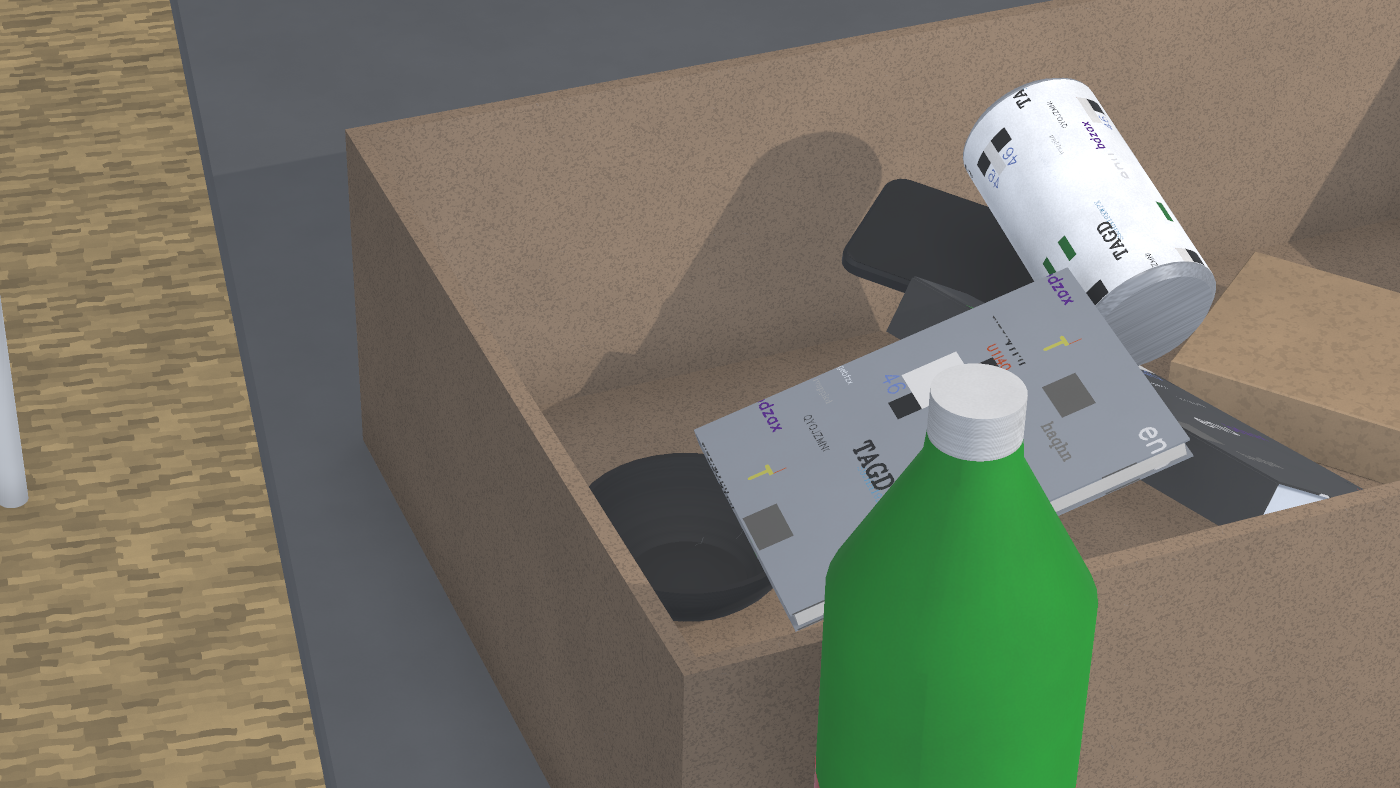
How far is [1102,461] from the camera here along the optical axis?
46.15 inches

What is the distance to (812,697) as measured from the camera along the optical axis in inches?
41.18

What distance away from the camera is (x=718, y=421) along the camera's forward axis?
4.075 feet

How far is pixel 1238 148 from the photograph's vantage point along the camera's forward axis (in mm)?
1521

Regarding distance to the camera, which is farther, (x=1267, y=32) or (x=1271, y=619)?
(x=1267, y=32)

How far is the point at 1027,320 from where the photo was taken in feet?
4.062

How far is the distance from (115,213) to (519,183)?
195.0 centimetres

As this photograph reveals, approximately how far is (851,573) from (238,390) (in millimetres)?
2078

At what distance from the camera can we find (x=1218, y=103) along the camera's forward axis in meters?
1.499

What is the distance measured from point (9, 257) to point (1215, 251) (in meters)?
1.887

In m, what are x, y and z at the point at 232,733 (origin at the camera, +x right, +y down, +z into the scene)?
(-0.400, 0.291, 2.538)

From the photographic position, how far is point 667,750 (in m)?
1.052

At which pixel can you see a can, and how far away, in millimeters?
(1089,212), 1265 millimeters

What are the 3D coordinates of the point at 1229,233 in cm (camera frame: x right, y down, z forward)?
(27.7, -8.4, 155.1)

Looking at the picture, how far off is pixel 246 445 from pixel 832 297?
1502 millimetres

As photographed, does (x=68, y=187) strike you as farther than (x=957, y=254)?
Yes

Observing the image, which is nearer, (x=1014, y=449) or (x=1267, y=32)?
(x=1014, y=449)

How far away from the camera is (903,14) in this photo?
178.1cm
